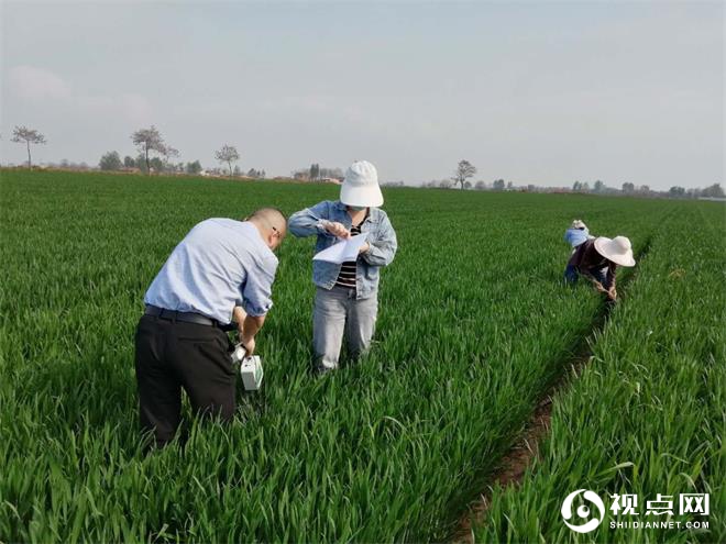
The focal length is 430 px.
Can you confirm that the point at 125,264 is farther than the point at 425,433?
Yes

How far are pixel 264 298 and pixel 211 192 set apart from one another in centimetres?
2957

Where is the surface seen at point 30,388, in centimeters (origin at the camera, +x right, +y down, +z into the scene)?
(-213, 75, 277)

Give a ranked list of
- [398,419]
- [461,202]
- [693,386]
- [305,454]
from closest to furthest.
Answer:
[305,454], [398,419], [693,386], [461,202]

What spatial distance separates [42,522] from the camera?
1.48m

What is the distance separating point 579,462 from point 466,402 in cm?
62

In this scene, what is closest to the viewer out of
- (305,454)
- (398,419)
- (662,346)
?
(305,454)

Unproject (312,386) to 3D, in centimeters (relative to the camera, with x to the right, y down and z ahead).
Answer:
(-32, 73, 277)

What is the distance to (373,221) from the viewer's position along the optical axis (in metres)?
3.27

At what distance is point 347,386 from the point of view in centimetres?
277

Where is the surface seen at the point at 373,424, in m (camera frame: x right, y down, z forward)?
(0.06, 0.82, 2.32)

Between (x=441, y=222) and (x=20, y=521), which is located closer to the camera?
(x=20, y=521)

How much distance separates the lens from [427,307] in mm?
4984

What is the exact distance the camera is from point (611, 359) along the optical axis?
3355mm

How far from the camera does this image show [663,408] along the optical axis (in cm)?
263

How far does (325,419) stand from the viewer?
7.28 feet

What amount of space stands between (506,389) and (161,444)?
201 cm

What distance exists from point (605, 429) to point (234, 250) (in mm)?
2283

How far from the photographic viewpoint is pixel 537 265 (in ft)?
28.0

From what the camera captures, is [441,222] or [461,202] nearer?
[441,222]

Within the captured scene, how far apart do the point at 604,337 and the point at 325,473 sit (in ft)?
11.2

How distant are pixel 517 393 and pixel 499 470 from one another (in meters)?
0.51

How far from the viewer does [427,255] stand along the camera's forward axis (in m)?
9.13
